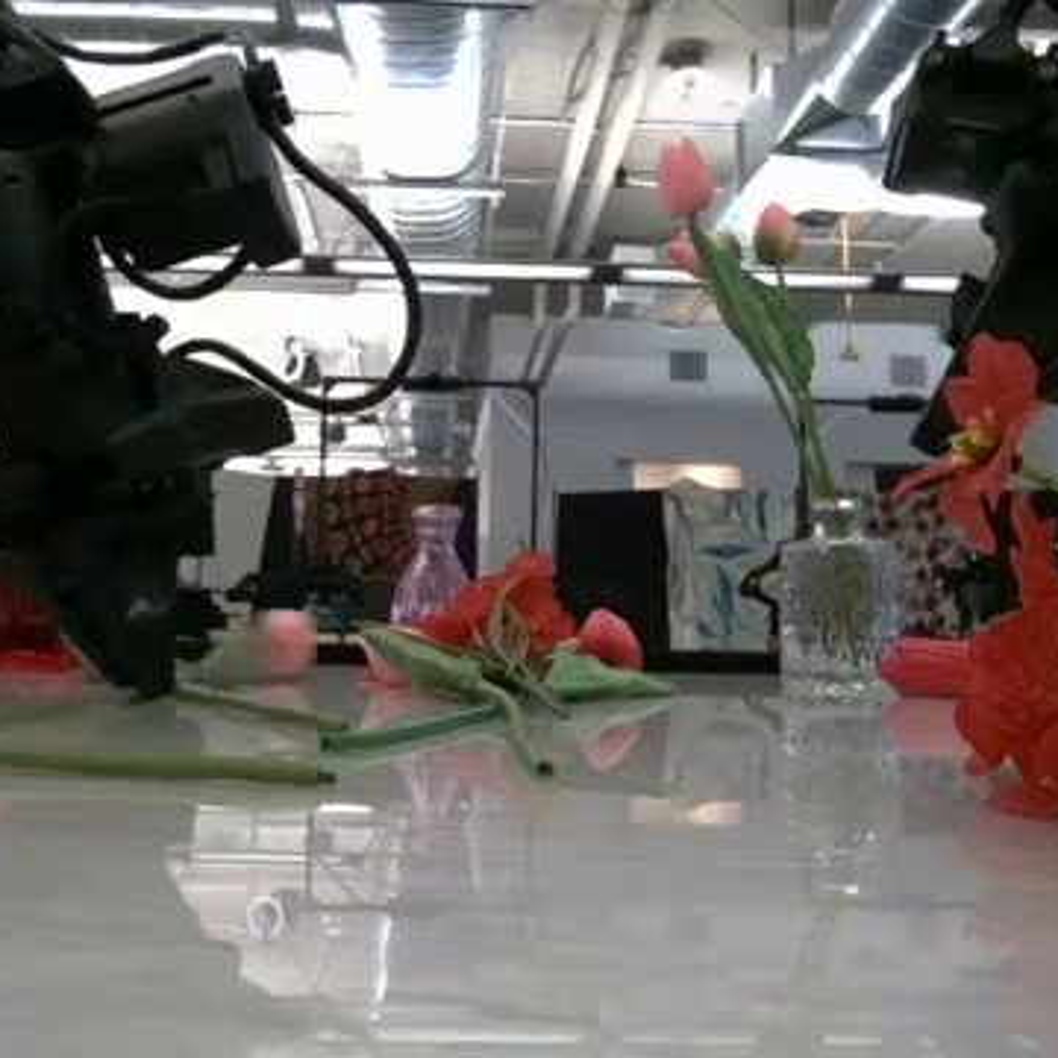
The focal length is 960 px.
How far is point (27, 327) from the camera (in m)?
0.334
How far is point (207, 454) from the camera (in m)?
0.296
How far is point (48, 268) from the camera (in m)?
0.341
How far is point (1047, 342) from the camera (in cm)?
29.7
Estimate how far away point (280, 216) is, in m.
0.346
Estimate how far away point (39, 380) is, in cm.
33.7
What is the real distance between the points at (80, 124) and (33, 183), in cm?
3.1
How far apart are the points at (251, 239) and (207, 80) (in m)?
0.062
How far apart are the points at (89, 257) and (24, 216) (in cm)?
2.6
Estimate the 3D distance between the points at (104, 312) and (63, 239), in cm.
2.9
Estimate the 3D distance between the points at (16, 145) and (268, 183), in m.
0.110
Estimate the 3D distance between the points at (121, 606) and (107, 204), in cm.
14.2
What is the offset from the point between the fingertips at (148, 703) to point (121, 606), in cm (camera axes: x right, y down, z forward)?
-0.2, -3.9, -2.2
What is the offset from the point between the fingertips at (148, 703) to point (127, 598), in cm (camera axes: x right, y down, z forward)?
-0.2, -4.2, -1.7
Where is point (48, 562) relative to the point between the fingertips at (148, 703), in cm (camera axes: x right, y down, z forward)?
-3.4, -5.5, -1.1
